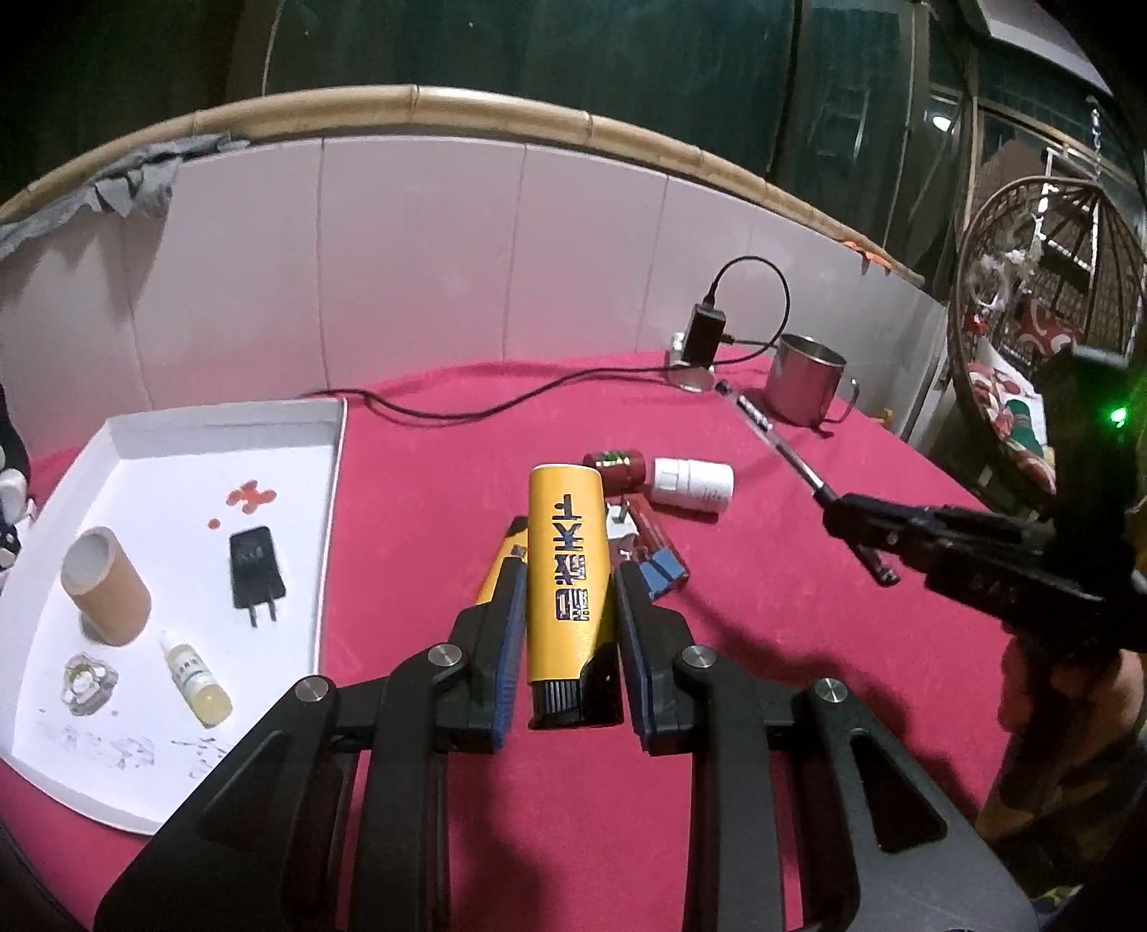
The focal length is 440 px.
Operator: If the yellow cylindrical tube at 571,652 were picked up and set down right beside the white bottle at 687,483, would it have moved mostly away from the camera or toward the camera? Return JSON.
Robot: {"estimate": "away from the camera"}
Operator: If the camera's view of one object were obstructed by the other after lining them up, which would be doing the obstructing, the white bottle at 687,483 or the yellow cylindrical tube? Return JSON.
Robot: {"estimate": "the yellow cylindrical tube"}
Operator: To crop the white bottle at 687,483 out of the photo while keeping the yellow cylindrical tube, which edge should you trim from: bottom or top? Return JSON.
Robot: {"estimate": "top"}
